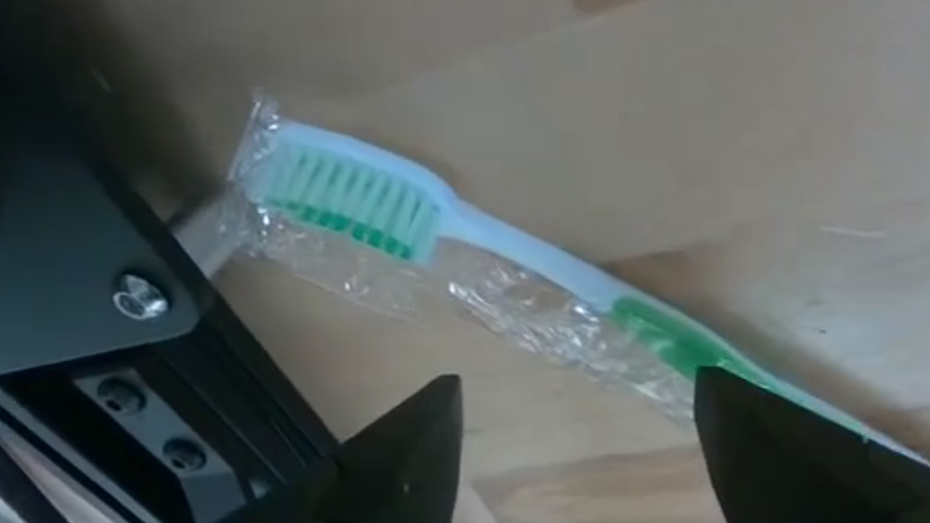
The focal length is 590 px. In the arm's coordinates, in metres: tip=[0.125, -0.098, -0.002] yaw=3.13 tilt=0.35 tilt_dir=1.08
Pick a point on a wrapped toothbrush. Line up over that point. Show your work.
Wrapped toothbrush: at (490, 274)
Going straight down, the gripper lands at: (592, 314)
Gap right in the picture ≈ -0.021 m
Gap up in the picture ≈ 0.007 m
Picture right, in the arm's axes = (cos(yaw), sin(yaw)) = (cos(3.13), sin(3.13)) = (-1.000, 0.012)
Picture up, in the arm's axes = (-sin(yaw), cos(yaw)) = (-0.012, -1.000)
Move = gap right × picture right + gap up × picture up = -0.021 × (-1.000, 0.012) + 0.007 × (-0.012, -1.000) = (0.021, -0.007) m
Goal = tip + move = (0.125, -0.098) + (0.021, -0.007) = (0.146, -0.105) m
Length of the move = √(0.021² + (-0.007)²) = 0.022 m
Lined up already (within 0.02 m)? 0.022 ≥ 0.02, so no
